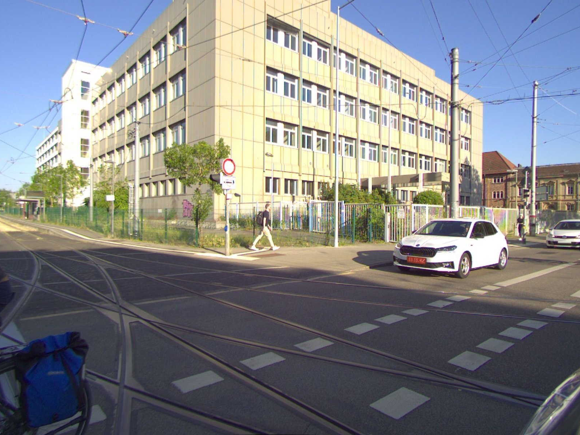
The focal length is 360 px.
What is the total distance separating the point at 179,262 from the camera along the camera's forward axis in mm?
10739

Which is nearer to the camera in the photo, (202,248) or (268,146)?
(202,248)

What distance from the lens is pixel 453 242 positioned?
342 inches

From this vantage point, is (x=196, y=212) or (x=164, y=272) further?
(x=196, y=212)

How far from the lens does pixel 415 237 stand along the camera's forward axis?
943 cm

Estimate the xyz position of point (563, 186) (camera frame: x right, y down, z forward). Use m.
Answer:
(57.68, -6.29, 78.30)

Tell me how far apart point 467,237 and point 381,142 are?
38253 millimetres

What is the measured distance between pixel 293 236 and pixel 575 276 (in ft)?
41.1

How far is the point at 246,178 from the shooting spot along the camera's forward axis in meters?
31.4

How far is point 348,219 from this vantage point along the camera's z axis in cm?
2221

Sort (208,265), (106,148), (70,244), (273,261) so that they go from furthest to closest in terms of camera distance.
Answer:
(106,148)
(70,244)
(273,261)
(208,265)

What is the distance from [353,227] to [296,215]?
21.3ft

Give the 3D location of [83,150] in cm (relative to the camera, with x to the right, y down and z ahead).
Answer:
(-3434, -1066, 5820)

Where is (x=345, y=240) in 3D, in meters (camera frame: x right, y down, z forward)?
(2.53, 1.02, 16.59)

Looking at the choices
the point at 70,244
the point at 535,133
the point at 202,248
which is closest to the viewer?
the point at 202,248

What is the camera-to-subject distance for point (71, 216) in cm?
3006

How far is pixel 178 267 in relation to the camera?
9.76m

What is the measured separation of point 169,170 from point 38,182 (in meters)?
42.3

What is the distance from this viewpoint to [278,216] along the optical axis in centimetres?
2528

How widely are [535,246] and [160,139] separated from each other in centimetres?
3382

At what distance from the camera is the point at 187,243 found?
57.4 feet

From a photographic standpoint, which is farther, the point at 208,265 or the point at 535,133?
the point at 535,133

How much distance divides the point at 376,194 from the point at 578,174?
75.4 meters
